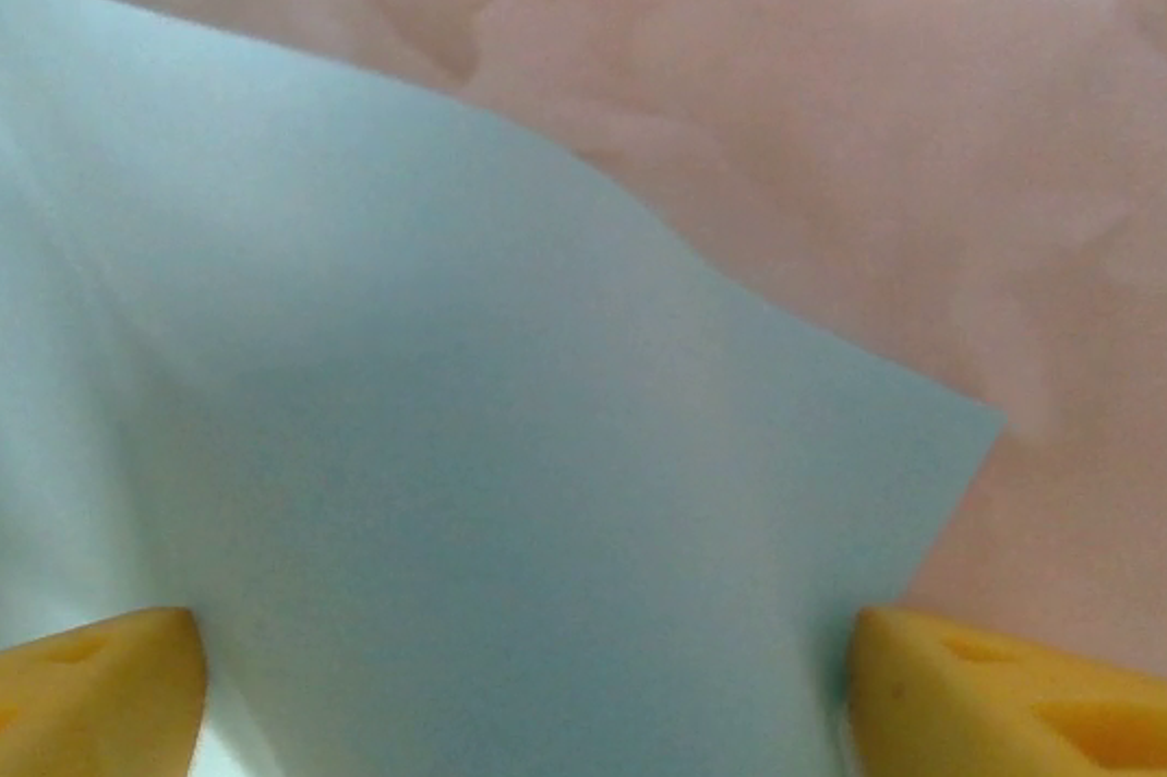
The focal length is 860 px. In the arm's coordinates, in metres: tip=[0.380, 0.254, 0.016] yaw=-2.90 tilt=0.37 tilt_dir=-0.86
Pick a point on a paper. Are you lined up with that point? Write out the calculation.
Paper: at (245, 330)
Where the gripper would land: (525, 650)
Offset right in the picture ≈ -0.033 m
Offset up in the picture ≈ 0.035 m
Picture right, in the arm's axes = (cos(yaw), sin(yaw)) = (cos(-2.90), sin(-2.90)) = (-0.971, -0.239)
Picture up, in the arm's axes = (-sin(yaw), cos(yaw)) = (0.239, -0.971)
Move = offset right × picture right + offset up × picture up = -0.033 × (-0.971, -0.239) + 0.035 × (0.239, -0.971) = (0.040, -0.026) m
New position = tip + move = (0.380, 0.254) + (0.040, -0.026) = (0.420, 0.228) m
Length of the move = √(0.040² + (-0.026)²) = 0.048 m
Lined up (within 0.02 m)? 0.048 ≥ 0.02, so no
